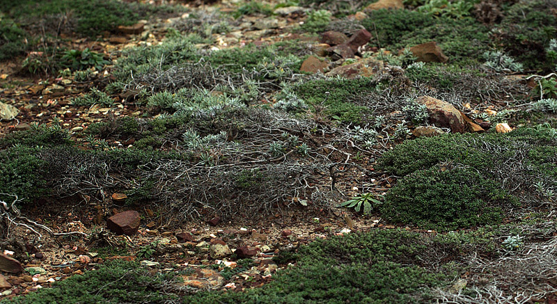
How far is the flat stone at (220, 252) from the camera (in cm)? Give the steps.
Opposite edges: (209, 251), (231, 251)
Physical size ≈ 16.6 cm
Size in pixels = 231 - 209 = 22 px
Focal length ≈ 540 px
Distance = focal length · physical size / size in pixels = 540 · 16.6 / 22 = 407.5 cm
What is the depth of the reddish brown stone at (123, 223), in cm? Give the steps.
Opposite edges: (106, 222), (140, 222)
Physical size ≈ 26.8 cm
Size in pixels = 140 - 106 = 34 px
Distance = focal length · physical size / size in pixels = 540 · 26.8 / 34 = 425.6 cm
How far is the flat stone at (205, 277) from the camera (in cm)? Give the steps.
Opposite edges: (181, 277), (223, 279)
Physical size ≈ 28.1 cm
Size in pixels = √((223 - 181)² + (279 - 277)²) = 42 px
Distance = focal length · physical size / size in pixels = 540 · 28.1 / 42 = 361.3 cm
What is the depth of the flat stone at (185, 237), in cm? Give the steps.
Opposite edges: (176, 238), (192, 236)
Physical size ≈ 12.8 cm
Size in pixels = √((192 - 176)² + (238 - 236)²) = 16 px
Distance = focal length · physical size / size in pixels = 540 · 12.8 / 16 = 432.0 cm
